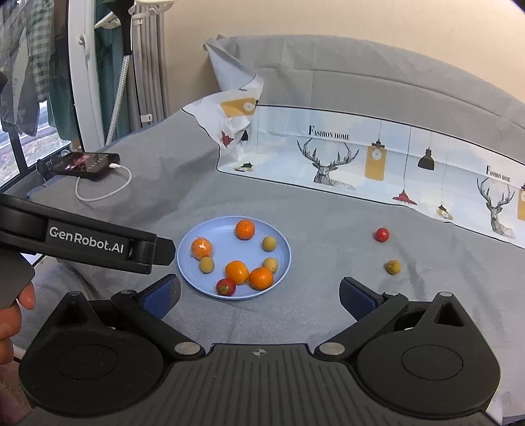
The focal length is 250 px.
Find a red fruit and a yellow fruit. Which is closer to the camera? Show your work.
Red fruit: at (226, 286), depth ≈ 35.6 cm
Yellow fruit: at (270, 262), depth ≈ 40.3 cm
Comparison: 35.6 < 40.3
Closer: red fruit
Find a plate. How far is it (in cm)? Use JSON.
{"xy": [219, 229], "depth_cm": 48.6}
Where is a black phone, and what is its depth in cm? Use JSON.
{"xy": [82, 164], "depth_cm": 36.0}
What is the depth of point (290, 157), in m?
0.752
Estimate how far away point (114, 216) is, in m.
0.366
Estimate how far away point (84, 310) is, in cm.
6.6
